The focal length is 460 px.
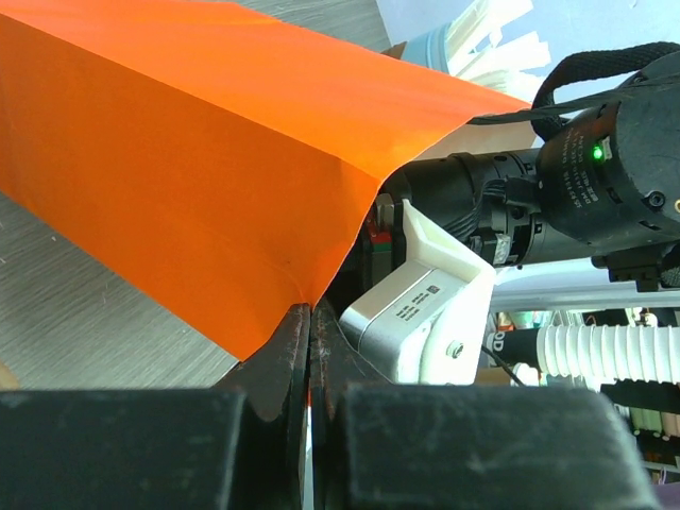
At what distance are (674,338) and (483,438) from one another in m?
0.847

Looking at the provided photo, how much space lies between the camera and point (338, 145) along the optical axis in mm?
124

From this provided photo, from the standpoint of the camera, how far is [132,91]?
6.03 inches

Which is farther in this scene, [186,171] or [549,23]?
[549,23]

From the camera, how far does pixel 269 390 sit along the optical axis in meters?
0.078

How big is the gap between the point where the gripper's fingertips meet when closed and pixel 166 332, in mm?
259

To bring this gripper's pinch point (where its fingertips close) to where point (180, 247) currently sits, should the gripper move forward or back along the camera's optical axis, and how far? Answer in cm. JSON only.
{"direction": "forward", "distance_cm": 2.0}

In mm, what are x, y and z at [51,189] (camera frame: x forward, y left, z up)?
(216, 141, 32)

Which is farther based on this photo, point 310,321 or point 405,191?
point 405,191

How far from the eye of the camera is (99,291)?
0.328 m

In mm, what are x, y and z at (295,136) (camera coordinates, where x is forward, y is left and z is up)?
(123, 12, 32)

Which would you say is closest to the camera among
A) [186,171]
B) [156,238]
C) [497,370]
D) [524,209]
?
[186,171]

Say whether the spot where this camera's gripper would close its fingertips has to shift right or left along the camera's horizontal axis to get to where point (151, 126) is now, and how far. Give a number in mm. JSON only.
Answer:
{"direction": "left", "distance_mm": 54}

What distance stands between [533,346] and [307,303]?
0.770 m

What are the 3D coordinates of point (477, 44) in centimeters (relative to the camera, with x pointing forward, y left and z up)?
(48.8, -14.4, 22.1)

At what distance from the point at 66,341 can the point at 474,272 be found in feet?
0.947

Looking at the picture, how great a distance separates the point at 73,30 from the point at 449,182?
167 millimetres

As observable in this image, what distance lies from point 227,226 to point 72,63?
0.092m

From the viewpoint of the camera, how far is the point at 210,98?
0.138 meters

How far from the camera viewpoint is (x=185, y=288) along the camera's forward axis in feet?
0.576

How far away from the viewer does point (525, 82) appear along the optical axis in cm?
50.8

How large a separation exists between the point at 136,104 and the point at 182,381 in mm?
276

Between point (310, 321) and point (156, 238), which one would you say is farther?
point (156, 238)

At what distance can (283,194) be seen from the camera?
0.436 ft

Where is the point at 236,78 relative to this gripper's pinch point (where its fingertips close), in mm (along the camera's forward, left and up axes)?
(11, 26, 81)

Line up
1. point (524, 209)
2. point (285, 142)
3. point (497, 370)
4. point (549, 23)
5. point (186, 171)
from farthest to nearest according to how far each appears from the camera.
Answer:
point (497, 370) > point (549, 23) > point (524, 209) > point (186, 171) > point (285, 142)

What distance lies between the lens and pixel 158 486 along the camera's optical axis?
29mm
